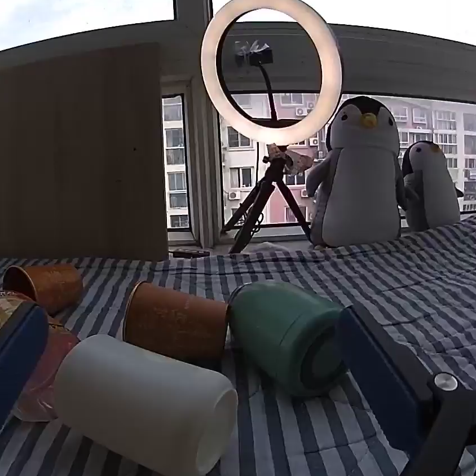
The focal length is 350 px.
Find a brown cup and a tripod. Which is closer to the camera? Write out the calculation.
Brown cup: pixel (175, 324), depth ≈ 27.8 cm
Tripod: pixel (274, 171), depth ≈ 58.5 cm
Compare the depths: 27.8 < 58.5
Closer to the camera: brown cup
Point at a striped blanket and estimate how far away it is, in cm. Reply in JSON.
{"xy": [471, 321], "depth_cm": 26.2}
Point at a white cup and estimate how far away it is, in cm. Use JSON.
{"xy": [144, 406], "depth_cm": 15.6}
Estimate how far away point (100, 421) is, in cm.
15.9
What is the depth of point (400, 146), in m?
0.668
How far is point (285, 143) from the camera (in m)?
0.544
